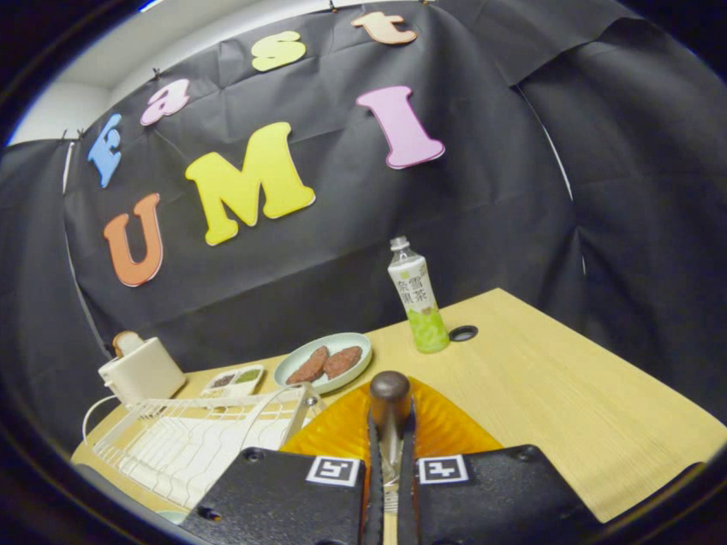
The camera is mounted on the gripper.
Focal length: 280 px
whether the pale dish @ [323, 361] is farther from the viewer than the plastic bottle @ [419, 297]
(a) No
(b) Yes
b
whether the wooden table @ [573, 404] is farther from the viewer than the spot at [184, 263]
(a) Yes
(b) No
b
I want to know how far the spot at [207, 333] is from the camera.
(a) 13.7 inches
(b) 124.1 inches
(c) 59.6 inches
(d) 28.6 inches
d
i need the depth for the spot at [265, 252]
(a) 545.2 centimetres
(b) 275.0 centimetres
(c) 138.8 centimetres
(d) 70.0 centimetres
d
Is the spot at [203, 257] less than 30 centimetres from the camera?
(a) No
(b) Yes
a
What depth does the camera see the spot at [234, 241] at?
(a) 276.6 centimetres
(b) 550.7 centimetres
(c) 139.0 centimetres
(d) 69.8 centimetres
d
